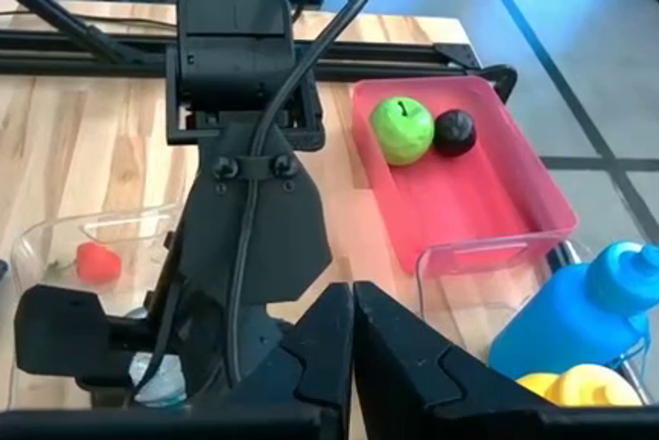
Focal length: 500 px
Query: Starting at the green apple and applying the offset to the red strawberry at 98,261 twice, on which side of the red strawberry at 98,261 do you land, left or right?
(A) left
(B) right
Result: (A)
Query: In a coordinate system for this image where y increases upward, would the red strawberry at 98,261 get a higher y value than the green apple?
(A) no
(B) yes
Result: (A)
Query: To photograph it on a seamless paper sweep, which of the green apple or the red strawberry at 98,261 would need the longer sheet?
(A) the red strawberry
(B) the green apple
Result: (B)
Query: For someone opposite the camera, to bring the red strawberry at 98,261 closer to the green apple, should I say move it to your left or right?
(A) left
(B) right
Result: (A)
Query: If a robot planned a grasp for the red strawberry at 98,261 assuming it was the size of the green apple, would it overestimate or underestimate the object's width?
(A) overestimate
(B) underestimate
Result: (A)
